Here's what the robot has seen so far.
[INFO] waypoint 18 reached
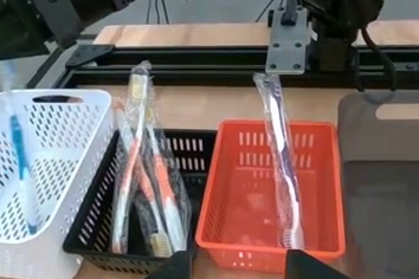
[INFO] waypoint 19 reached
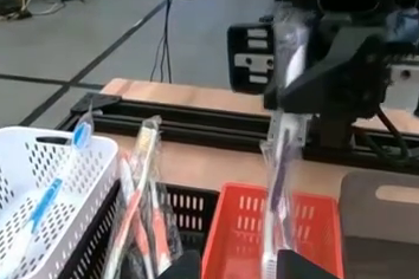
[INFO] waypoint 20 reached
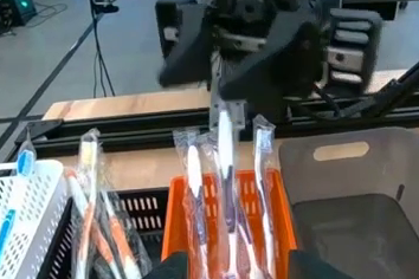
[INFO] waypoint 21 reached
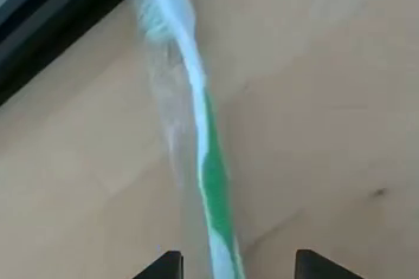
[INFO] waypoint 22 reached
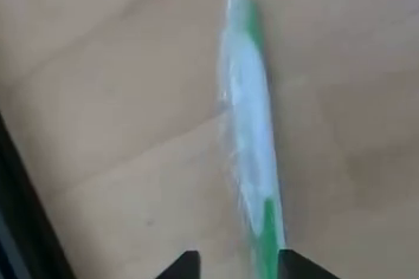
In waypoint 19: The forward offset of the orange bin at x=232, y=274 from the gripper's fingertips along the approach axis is 22.7 cm.
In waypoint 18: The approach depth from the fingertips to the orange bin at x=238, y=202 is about 26.9 cm.
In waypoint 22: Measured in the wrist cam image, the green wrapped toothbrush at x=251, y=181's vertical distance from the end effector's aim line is 1.7 cm up.
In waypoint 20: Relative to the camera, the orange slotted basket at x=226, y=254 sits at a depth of 33.9 cm.
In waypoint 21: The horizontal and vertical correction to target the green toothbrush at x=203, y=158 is 0.9 cm to the left and 2.0 cm up.
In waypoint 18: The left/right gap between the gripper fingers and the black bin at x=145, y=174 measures 6.5 cm to the left.
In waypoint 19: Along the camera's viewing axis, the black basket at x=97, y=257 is 35.4 cm out.
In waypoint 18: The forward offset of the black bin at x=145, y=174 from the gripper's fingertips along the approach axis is 26.0 cm.
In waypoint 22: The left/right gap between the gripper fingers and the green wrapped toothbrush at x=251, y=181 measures 0.6 cm to the right.
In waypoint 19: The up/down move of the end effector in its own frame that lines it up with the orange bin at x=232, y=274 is 14.3 cm down.
